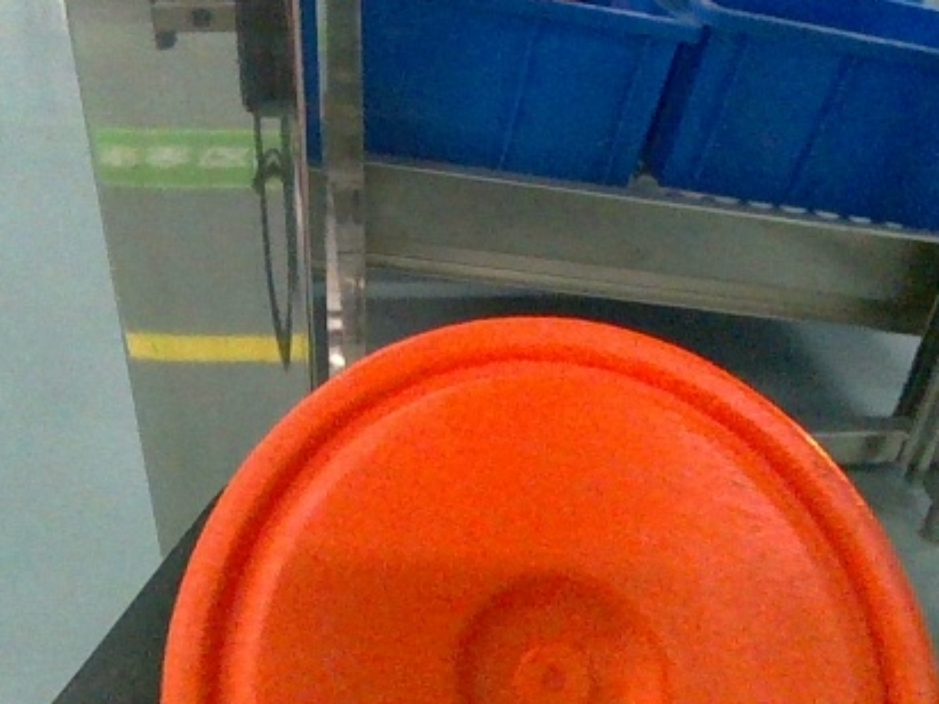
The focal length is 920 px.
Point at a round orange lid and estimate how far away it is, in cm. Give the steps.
Location: (558, 593)
Opposite edges: (183, 580), (905, 580)
Size in the image = 905 - 183 = 722 px
Physical size ≈ 5.1 cm
Distance = focal length * physical size / size in the image = 920 * 5.1 / 722 = 6.5 cm
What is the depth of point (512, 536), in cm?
6.3
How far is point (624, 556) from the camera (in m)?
0.063
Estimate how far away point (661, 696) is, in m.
0.063
